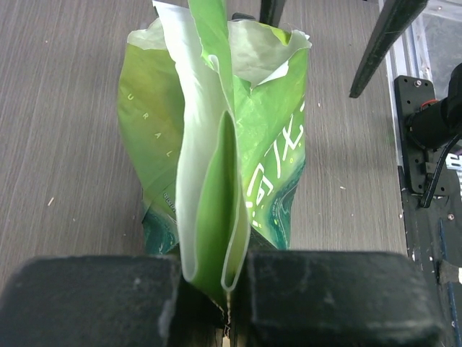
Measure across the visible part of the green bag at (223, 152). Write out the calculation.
Physical size ≈ 13.2 cm
Opposite edges: (126, 148), (304, 157)
Size in the image = sqrt((304 - 126)^2 + (157 - 148)^2) = 178 px
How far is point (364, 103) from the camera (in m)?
0.45
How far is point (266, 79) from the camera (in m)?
0.15
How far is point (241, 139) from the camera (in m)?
0.15
